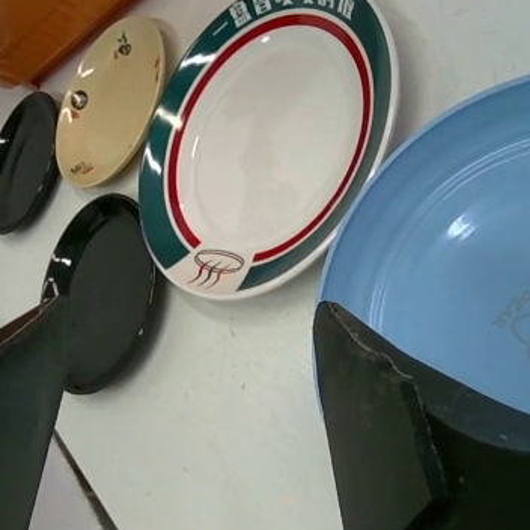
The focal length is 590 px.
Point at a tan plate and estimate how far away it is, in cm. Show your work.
Position in the image: (115, 91)
Endpoints: (81, 185), (139, 17)
Size in the image = sqrt((139 - 81)^2 + (185 - 17)^2) = 178 px
Physical size: about 14.9 cm
Distance from the camera = focal length * physical size / size in the image = 590 * 14.9 / 178 = 49.4 cm
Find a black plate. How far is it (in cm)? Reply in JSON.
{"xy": [21, 170], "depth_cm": 61.2}
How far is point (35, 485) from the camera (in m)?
0.12
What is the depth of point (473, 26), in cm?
28.2
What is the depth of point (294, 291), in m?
0.32
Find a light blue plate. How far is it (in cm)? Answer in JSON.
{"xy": [520, 249], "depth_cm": 23.9}
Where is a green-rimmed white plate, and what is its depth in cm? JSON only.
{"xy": [271, 125], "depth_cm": 36.7}
